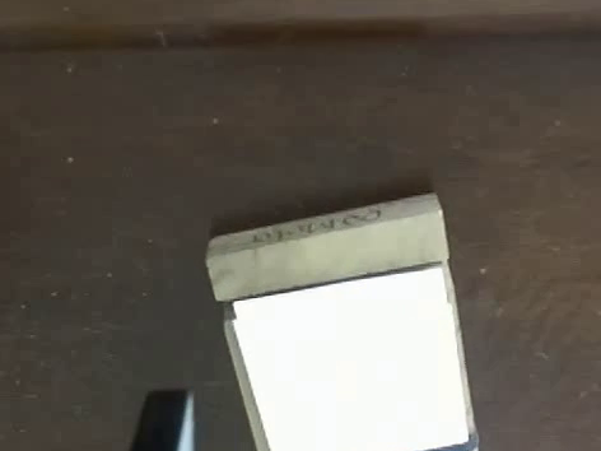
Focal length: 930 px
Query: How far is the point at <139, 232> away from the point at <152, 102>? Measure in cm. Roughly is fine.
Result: 5 centimetres.
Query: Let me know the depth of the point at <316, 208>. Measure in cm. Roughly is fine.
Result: 33 centimetres.
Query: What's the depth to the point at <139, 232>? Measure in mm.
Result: 328 millimetres.
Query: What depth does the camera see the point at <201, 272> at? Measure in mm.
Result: 334 millimetres.
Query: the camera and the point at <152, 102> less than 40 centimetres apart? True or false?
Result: True.
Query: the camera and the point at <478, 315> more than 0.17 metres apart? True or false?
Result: True.
